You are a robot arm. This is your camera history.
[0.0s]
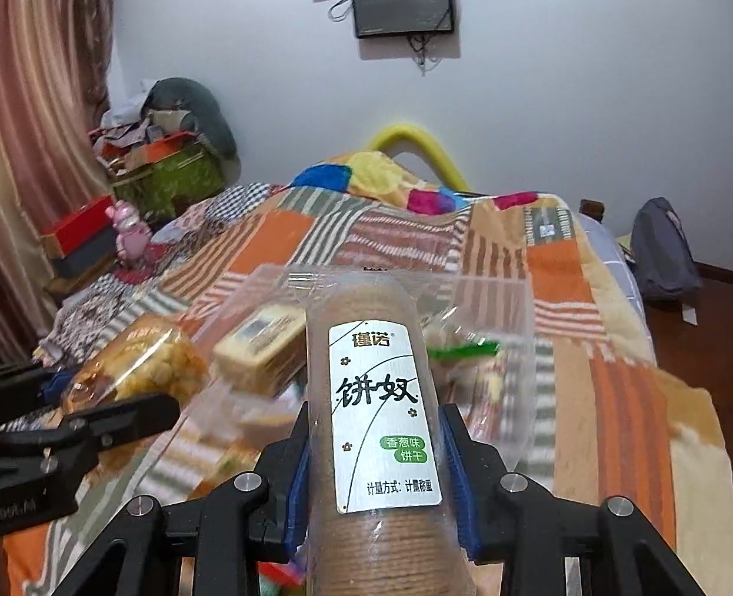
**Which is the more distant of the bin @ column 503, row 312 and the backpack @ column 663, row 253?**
the backpack

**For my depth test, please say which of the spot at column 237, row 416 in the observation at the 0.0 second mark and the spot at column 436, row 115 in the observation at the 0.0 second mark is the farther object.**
the spot at column 436, row 115 in the observation at the 0.0 second mark

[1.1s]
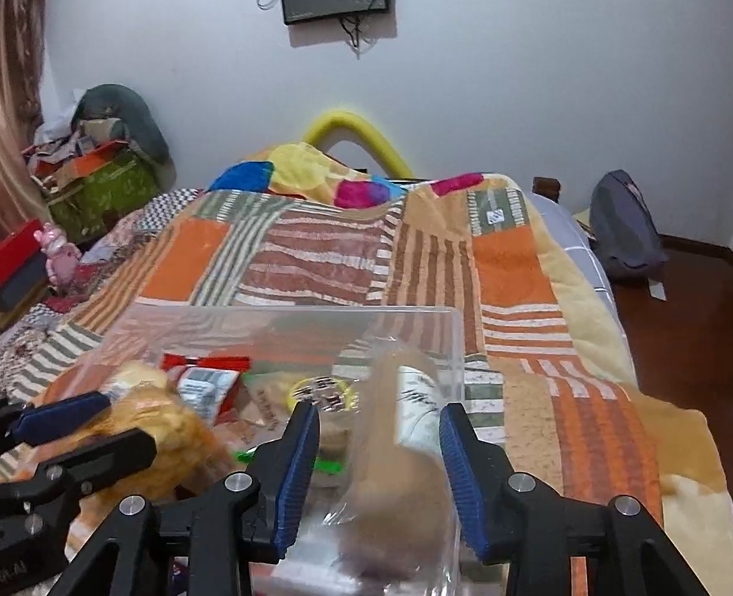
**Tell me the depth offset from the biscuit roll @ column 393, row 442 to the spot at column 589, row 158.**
1.103 m

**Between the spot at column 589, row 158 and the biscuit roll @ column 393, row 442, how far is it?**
1.567 m

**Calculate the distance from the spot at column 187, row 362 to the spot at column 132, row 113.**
1.606 m

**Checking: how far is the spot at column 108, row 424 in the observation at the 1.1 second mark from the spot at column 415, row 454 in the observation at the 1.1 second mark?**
0.144 m

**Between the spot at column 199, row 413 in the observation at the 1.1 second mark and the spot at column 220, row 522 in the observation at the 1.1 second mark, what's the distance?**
0.174 m

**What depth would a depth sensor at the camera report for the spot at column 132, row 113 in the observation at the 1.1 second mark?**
1.229 m

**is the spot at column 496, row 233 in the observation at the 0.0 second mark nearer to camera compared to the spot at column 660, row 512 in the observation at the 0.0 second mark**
no

